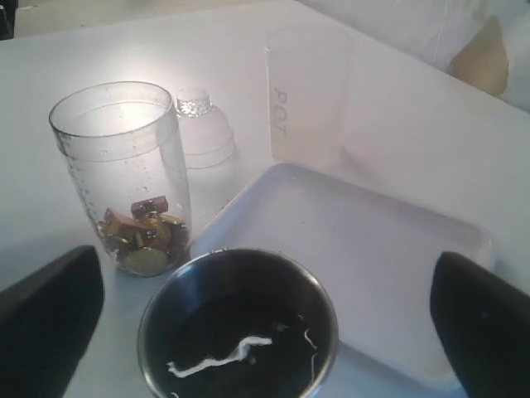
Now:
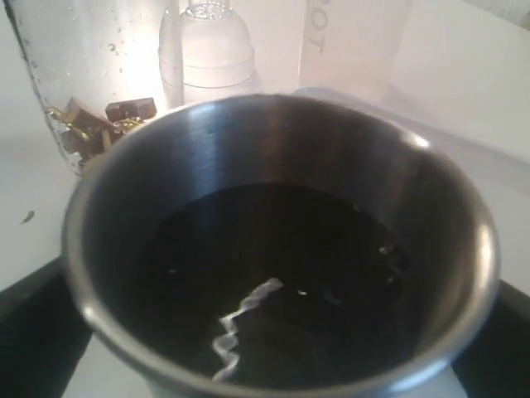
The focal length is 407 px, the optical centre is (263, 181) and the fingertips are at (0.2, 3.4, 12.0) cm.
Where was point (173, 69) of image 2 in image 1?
[177, 172]
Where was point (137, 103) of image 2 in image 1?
[153, 201]
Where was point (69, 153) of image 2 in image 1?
[111, 251]
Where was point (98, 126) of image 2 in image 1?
[132, 230]
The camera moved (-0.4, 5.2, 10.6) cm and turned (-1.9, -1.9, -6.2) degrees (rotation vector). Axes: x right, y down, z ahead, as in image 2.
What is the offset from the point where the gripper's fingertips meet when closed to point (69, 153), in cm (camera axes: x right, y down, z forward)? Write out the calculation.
In image 1: (111, 251)
Lens distortion: small
Without the rotation = (111, 251) rotated by (1.9, 1.9, 6.2) degrees = (121, 221)
Disparity in y = 221 - 153 = 68 px
Pixels from centre = 221 - 181 = 40 px
Depth = (focal length * move down - pixels from centre * move ahead) / disparity = (407 * 5.2 - 40 * 10.6) / 68 = (2116.4 - 424) / 68 = 1692.4 / 68 = 24.9 cm
Right of the camera = (x - centre x) * depth / focal length = (69 - 263) * 24.9 / 407 = -11.9 cm
Down from the camera = (y - centre y) * depth / focal length = (153 - 181) * 24.9 / 407 = -1.7 cm
From the fingertips = (right, down, depth) - fingertips = (-11.9, -1.7, 24.9) - (0.2, 3.4, 12.0) = (-12.1, -5.1, 12.9) cm
Would closing now pinch that exact spot? no
